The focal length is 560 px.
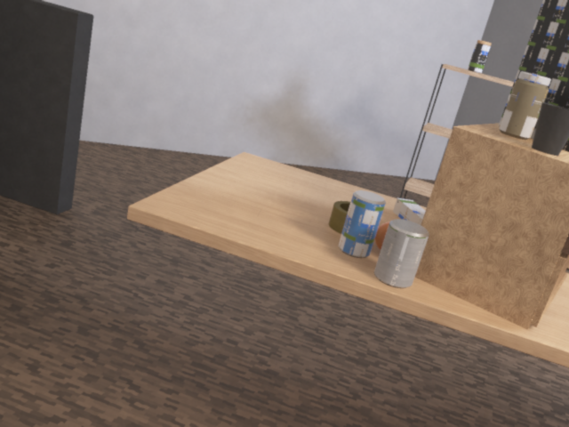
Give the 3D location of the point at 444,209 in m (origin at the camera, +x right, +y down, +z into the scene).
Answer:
(0.297, -0.007, 1.032)

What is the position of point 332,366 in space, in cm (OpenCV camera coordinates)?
(15.6, 49.7, 183.3)

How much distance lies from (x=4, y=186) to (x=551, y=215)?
2.253 m

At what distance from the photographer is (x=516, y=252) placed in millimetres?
970

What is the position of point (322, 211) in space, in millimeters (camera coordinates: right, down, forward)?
(90, -5, 1335)

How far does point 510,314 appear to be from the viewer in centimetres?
99.2

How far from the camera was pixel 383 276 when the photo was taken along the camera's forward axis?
1019 millimetres

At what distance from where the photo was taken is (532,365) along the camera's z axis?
7.006 ft

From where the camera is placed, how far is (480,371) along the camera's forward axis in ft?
6.587

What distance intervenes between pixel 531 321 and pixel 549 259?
121 millimetres

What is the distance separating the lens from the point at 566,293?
1196mm

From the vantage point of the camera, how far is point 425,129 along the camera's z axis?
2.821 meters

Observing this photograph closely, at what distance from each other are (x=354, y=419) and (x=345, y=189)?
659 millimetres

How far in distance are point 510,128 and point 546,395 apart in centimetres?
129.8

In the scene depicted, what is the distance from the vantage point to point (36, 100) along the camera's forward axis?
2.311 meters

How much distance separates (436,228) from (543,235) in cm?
18.8

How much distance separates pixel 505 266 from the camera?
98.5 cm
